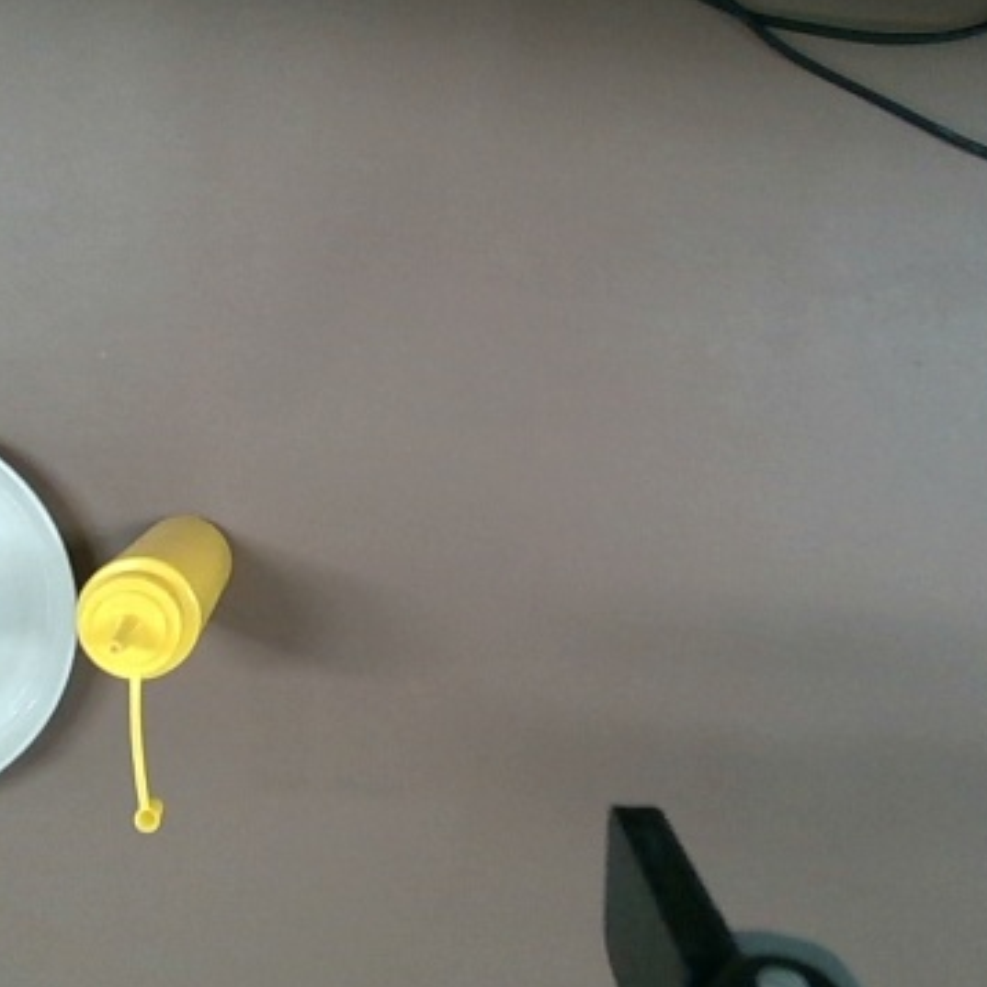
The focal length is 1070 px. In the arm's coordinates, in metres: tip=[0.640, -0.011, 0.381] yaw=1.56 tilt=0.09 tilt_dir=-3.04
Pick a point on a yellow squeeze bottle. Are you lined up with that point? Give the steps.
Yellow squeeze bottle: at (150, 602)
Spot straight below the gripper: (354, 537)
Offset right in the picture ≈ -0.074 m
Offset up in the picture ≈ -0.005 m
Picture right, in the arm's axes = (cos(yaw), sin(yaw)) = (cos(1.56), sin(1.56)) = (0.011, 1.000)
Picture up, in the arm's axes = (-sin(yaw), cos(yaw)) = (-1.000, 0.011)
Move = offset right · picture right + offset up · picture up = -0.074 · (0.011, 1.000) + (-0.005) · (-1.000, 0.011) = (0.004, -0.074) m
Target = tip + move = (0.640, -0.011) + (0.004, -0.074) = (0.644, -0.085) m
Length of the move = √(0.004² + (-0.074)²) = 0.074 m
Lined up (within 0.02 m)? 0.074 ≥ 0.02, so no
